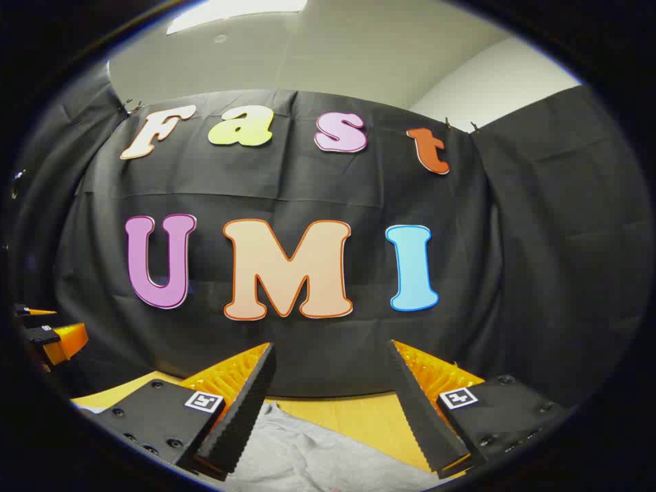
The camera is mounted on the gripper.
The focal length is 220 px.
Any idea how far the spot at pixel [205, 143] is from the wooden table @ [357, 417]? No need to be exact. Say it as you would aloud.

forty-three inches

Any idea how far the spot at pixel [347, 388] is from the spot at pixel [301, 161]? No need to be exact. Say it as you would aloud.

thirty-four inches

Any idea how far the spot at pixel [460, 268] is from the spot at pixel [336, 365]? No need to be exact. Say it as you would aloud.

twenty-two inches

